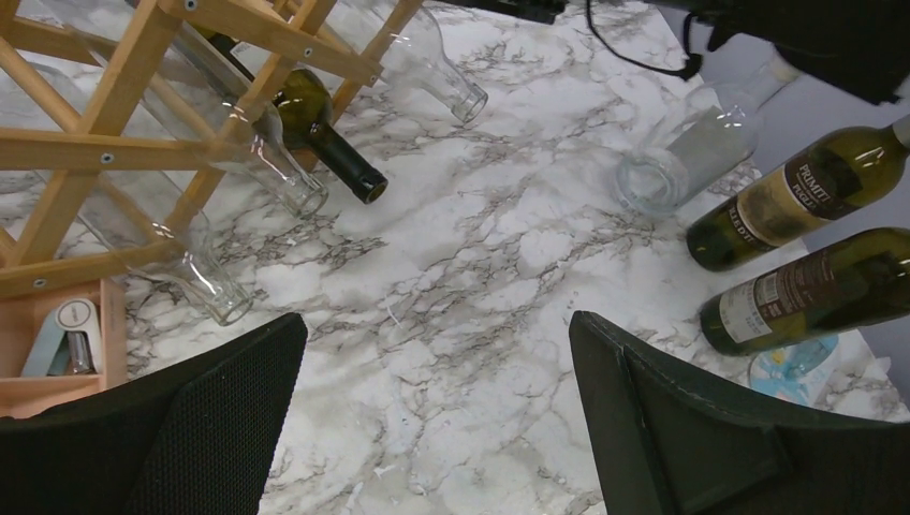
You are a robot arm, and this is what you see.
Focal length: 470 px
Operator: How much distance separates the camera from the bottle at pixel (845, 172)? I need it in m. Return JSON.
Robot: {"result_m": 0.403}
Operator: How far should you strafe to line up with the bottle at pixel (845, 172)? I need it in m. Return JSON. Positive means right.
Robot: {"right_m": 0.348}
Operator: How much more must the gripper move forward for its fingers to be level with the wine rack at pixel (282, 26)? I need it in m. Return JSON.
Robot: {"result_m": 0.233}
